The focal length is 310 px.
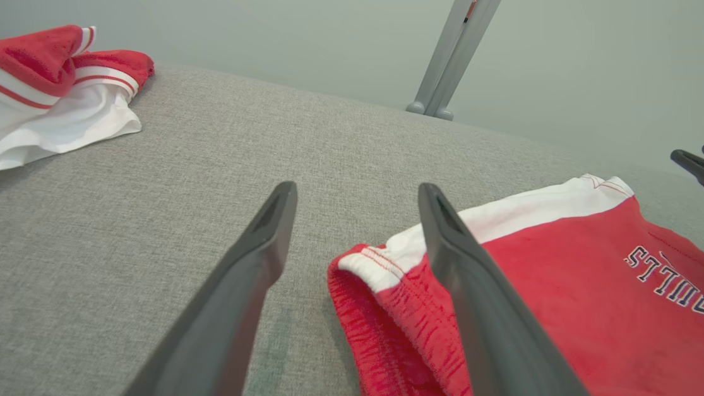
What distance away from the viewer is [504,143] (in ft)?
1.148

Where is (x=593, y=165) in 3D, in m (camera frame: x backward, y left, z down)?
(-0.362, -0.287, -0.038)

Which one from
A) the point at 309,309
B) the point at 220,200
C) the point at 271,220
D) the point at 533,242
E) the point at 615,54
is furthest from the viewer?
the point at 615,54

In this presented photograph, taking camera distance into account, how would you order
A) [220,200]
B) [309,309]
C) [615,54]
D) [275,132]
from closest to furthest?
[309,309] → [220,200] → [275,132] → [615,54]

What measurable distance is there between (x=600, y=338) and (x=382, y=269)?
14.5 centimetres

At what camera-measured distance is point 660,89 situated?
609 millimetres

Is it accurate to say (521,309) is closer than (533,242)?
Yes

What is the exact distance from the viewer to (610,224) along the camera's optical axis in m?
0.257

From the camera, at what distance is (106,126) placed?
0.215m

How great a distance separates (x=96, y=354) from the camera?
132 mm

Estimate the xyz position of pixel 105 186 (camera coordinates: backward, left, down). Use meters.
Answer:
(-0.186, 0.153, -0.007)

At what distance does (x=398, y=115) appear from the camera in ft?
1.127

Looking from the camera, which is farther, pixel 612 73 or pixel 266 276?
pixel 612 73

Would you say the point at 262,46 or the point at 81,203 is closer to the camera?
the point at 81,203

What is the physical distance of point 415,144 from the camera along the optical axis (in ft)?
0.974

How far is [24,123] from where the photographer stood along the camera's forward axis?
18.0 centimetres

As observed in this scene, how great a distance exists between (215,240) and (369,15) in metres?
0.505

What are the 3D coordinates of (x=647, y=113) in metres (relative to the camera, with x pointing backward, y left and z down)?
(-0.649, -0.649, -0.185)

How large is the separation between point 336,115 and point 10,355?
269 mm

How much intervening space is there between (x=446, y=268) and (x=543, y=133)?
0.756 meters

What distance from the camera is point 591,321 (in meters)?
0.189

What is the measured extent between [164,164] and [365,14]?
1.523 feet

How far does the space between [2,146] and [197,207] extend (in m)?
0.118
